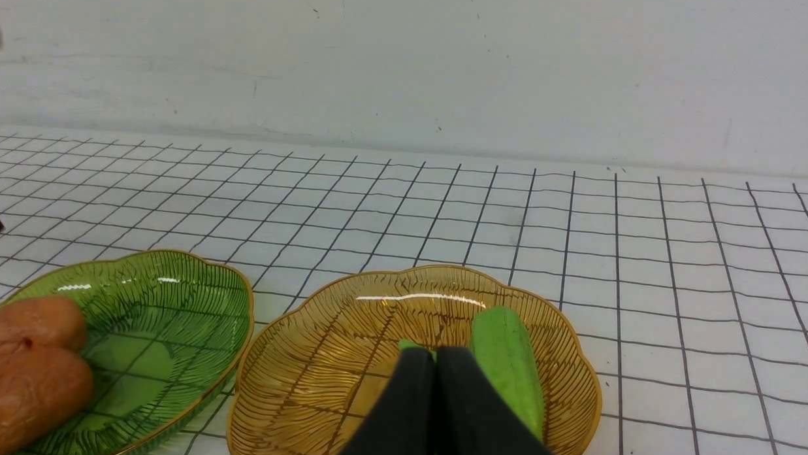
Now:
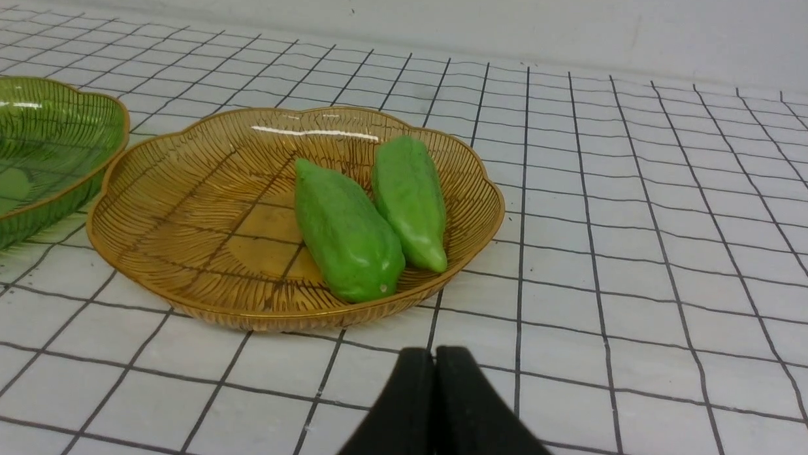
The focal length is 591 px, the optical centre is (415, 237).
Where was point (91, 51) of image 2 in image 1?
[210, 192]
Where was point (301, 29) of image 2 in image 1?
[392, 147]
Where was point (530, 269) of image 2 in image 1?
[630, 451]
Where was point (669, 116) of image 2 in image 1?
[767, 231]
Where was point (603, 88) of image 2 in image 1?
[695, 197]
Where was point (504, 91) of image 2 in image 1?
[592, 209]
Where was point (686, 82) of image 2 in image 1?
[785, 181]
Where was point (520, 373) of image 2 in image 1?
out of view
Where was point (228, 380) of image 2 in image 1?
out of view
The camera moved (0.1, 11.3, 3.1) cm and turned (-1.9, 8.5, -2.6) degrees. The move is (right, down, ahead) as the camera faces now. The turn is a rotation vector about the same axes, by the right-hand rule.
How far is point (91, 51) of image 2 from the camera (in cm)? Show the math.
Same point in image 1: (210, 192)
Lens distortion: small
Corrected for the turn = (210, 192) rotated by (1.9, -8.5, 2.6) degrees = (108, 157)
Disparity in y = 157 - 51 = 106 px
Pixels from centre = 157 - 237 = -80 px
Depth = (focal length · move down - pixels from centre · move ahead) / disparity = (591 · 11.3 - (-80) · 3.1) / 106 = (6678.3 - (-248)) / 106 = 6926.3 / 106 = 65.3 cm
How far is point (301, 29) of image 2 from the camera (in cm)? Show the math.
Same point in image 1: (392, 147)
Lens distortion: small
Corrected for the turn = (392, 147) rotated by (1.9, -8.5, 2.6) degrees = (307, 122)
Disparity in y = 122 - 29 = 93 px
Pixels from centre = 122 - 237 = -115 px
Depth = (focal length · move down - pixels from centre · move ahead) / disparity = (591 · 11.3 - (-115) · 3.1) / 93 = (6678.3 - (-356.5)) / 93 = 7034.8 / 93 = 75.6 cm
